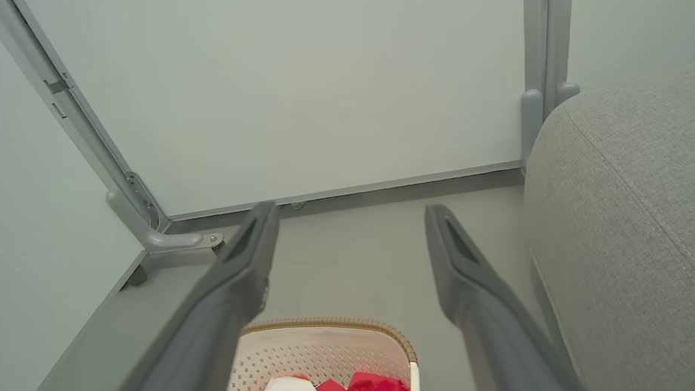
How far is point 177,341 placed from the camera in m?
0.066

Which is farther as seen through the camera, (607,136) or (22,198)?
(22,198)

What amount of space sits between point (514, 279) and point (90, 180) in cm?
88.1

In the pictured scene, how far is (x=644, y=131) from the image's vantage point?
35.1 cm

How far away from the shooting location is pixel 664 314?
0.256 m

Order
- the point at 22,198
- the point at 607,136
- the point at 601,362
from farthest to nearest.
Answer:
the point at 22,198
the point at 607,136
the point at 601,362

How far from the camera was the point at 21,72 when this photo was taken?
2.142 feet

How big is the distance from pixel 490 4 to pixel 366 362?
628 millimetres

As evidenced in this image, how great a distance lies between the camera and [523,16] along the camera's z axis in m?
0.646

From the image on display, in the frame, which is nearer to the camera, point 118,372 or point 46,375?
point 46,375

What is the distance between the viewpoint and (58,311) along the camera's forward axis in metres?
0.682

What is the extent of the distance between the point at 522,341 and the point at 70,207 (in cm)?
89.2

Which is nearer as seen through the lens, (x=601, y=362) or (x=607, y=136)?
(x=601, y=362)

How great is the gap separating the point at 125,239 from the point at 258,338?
51.9 centimetres

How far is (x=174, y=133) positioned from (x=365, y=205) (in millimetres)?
500

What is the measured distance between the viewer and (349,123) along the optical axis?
2.626 feet

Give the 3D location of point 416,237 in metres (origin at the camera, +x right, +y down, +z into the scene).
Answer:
(0.149, 0.090, 0.810)

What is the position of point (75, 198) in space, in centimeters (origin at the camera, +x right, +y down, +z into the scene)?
(-56.9, 0.6, 74.2)

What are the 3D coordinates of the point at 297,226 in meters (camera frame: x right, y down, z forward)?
(-0.130, 0.081, 0.958)

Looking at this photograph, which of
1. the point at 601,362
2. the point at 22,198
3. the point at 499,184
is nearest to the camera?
the point at 601,362

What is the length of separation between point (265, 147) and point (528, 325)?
0.829 meters

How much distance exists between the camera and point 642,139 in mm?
347

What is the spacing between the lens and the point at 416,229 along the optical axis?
2.710 feet
